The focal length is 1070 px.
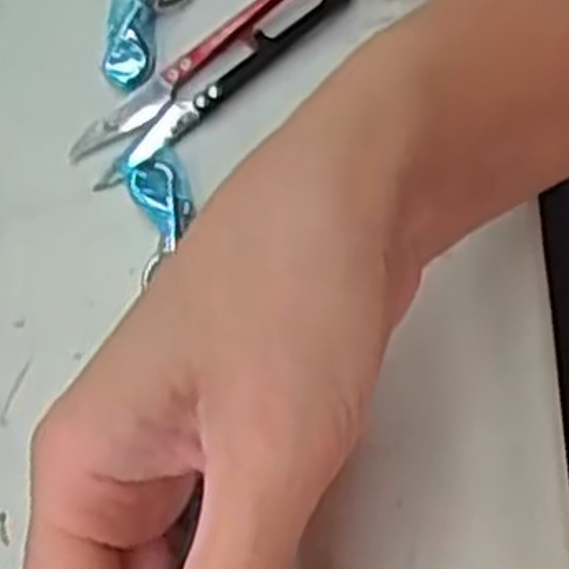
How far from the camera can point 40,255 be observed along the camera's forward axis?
0.326 m

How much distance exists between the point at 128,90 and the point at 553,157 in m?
0.139

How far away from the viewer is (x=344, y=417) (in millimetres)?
208

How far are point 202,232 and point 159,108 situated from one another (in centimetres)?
13.0

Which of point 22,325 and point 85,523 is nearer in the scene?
point 85,523

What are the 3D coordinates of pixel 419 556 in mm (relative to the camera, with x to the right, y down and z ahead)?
(35, 71, 275)

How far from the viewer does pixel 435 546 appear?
10.87 inches

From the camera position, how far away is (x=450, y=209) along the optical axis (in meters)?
0.253

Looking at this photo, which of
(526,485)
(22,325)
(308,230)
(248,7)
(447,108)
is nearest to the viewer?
(308,230)

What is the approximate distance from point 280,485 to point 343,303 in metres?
0.037

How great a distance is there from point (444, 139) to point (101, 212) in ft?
0.419

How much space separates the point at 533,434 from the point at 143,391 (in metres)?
0.122

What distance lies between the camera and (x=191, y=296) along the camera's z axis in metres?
0.214

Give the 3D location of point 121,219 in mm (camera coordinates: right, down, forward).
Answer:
(-49, -19, 325)

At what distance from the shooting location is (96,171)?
0.333 metres

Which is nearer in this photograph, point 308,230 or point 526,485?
point 308,230

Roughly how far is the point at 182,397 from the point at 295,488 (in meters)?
0.029

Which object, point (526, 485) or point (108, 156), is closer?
point (526, 485)

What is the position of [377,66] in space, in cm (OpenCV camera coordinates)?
(2.0, -4.5, 22.6)

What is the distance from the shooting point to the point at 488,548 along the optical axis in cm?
27.6

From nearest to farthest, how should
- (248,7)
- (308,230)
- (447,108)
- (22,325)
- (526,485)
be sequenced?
(308,230) → (447,108) → (526,485) → (22,325) → (248,7)

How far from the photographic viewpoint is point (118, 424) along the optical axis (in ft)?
0.699

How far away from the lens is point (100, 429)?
0.700ft
